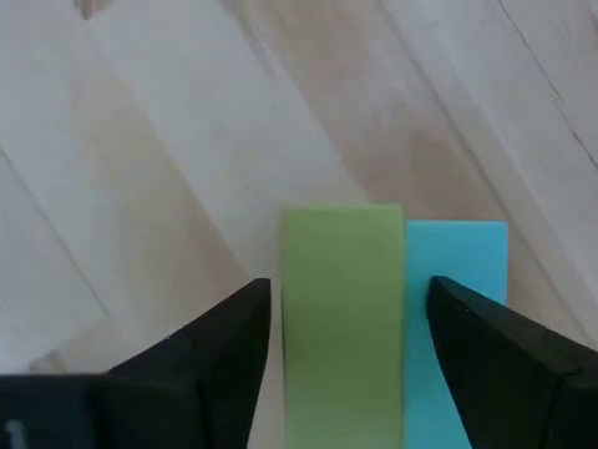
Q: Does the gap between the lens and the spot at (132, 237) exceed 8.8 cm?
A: Yep
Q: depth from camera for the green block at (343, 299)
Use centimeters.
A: Roughly 9.8 cm
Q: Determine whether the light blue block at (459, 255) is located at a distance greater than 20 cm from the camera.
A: Nope
